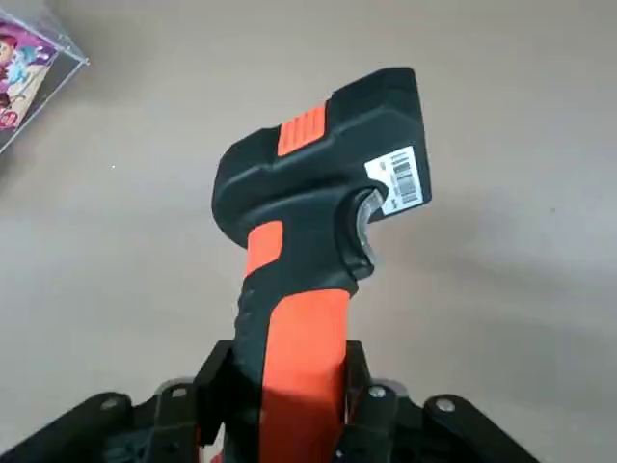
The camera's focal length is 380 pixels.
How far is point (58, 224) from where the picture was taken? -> 49.4 centimetres, roughly.
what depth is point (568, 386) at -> Depth: 38.2 centimetres.
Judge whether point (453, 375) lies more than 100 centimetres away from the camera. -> no
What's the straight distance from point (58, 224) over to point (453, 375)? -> Best guess: 52.7 centimetres.
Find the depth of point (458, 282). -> Estimated at 40.0 centimetres.
